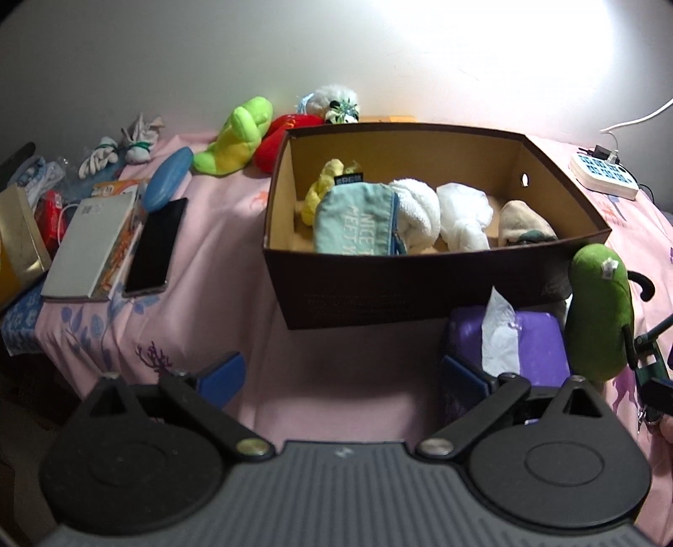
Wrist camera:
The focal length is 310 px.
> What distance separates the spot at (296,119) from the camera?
50.2 cm
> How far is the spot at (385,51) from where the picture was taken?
47.9 cm
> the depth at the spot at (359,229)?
28.5 cm
